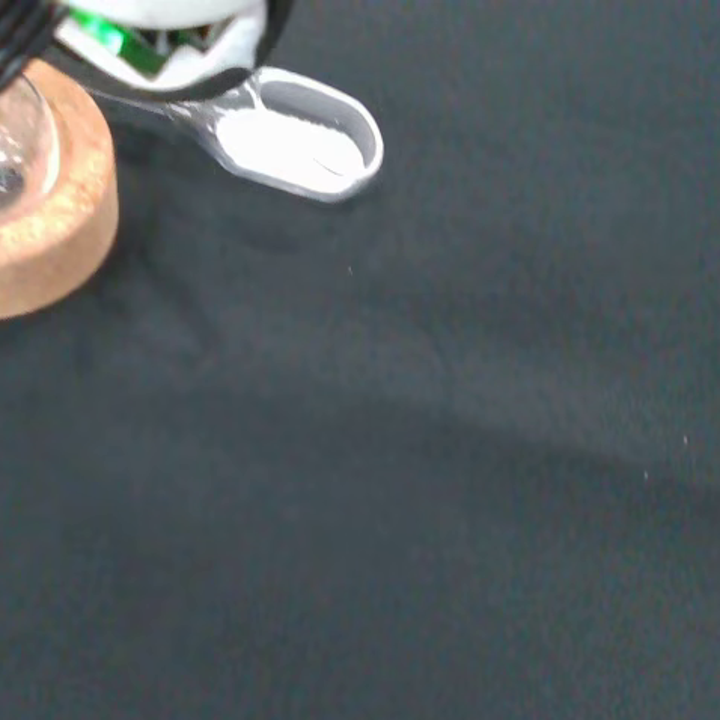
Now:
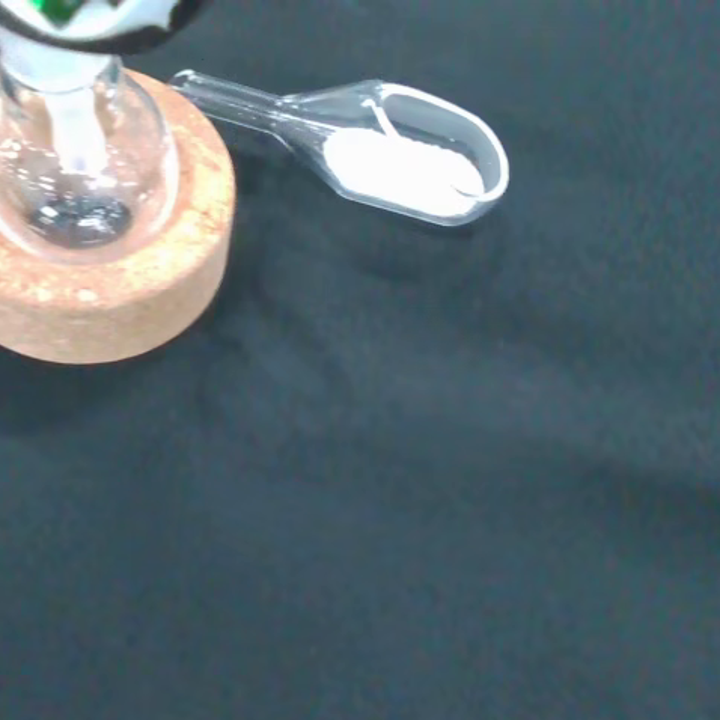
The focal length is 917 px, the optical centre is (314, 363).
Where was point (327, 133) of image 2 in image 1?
[219, 114]
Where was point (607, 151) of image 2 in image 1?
[491, 132]
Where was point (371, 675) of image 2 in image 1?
[210, 595]
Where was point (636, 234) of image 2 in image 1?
[508, 210]
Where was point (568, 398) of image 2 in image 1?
[423, 359]
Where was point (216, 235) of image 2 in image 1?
[90, 206]
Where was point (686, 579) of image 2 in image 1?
[510, 521]
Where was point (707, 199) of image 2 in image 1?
[581, 179]
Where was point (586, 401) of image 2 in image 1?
[439, 362]
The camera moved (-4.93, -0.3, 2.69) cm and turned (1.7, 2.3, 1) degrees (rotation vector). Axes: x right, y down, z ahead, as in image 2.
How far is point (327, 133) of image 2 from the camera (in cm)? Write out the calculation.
Same point in image 1: (219, 114)
Lens distortion: small
Without the rotation = (219, 114) rotated by (-1.7, -2.3, -1) degrees = (178, 144)
Disparity in x = 178 - 327 = -149 px
Pixels from centre = 178 - 314 = -136 px
Depth = (focal length × move right - pixels from centre × move ahead) / disparity = (917 × (-4.93) - (-136) × 2.69) / (-149) = (-4520.81 - (-365.84)) / (-149) = -4154.97 / (-149) = 27.9 cm
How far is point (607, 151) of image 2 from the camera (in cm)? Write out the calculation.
Same point in image 1: (491, 132)
Lens distortion: small
Without the rotation = (491, 132) rotated by (-1.7, -2.3, -1) degrees = (448, 160)
Disparity in x = 448 - 607 = -159 px
Pixels from centre = 448 - 314 = 134 px
Depth = (focal length × move right - pixels from centre × move ahead) / disparity = (917 × (-4.93) - 134 × 2.69) / (-159) = (-4520.81 - 360.46) / (-159) = -4881.27 / (-159) = 30.7 cm
